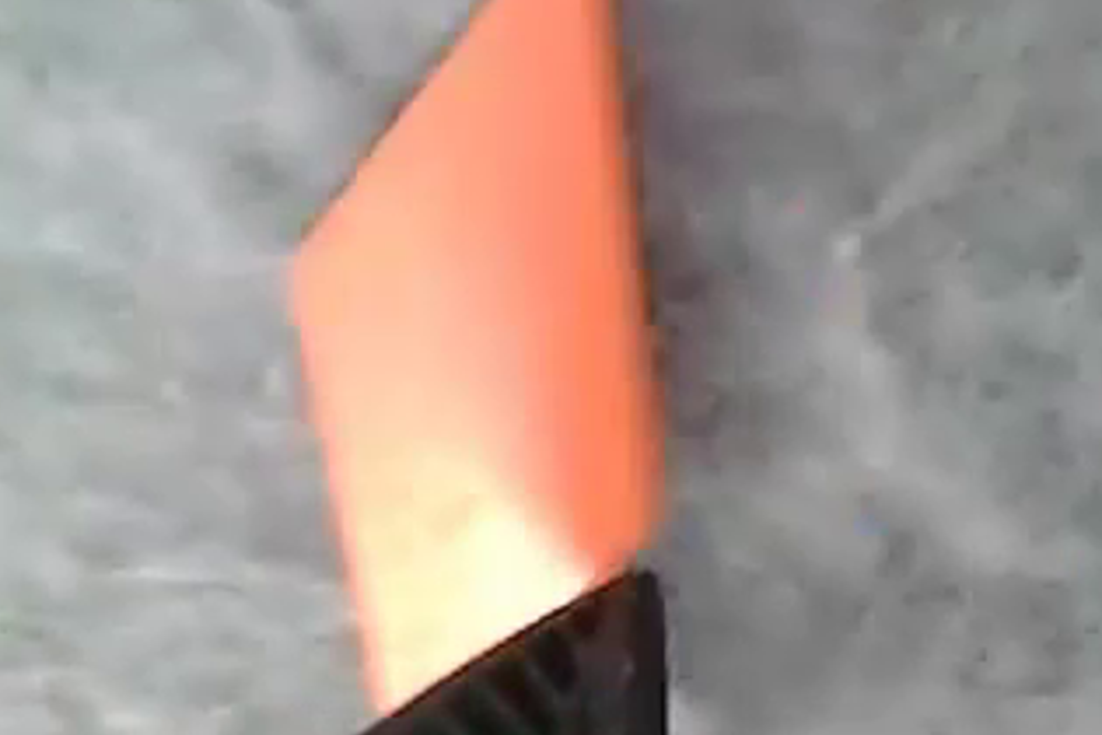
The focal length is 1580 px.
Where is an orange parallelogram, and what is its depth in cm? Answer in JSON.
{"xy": [488, 330], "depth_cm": 12.4}
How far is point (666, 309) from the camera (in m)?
0.13
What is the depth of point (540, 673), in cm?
11.1
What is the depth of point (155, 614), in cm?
13.9
